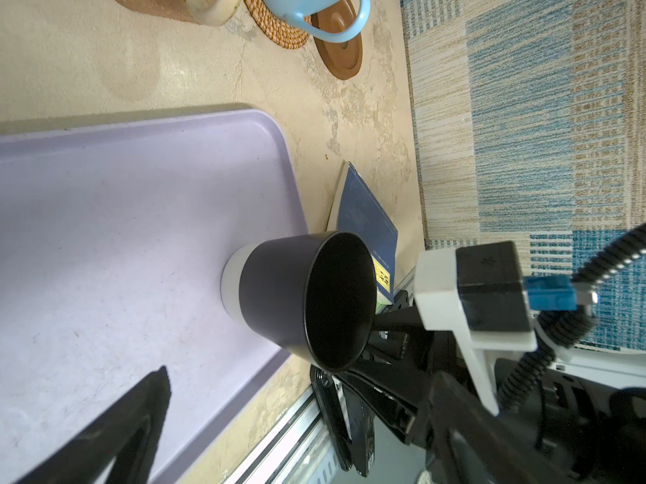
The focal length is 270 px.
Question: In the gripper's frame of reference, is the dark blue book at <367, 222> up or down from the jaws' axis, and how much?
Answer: 3.0in down

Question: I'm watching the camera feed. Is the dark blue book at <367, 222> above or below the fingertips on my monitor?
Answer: above

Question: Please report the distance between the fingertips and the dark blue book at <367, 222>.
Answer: 12.9in

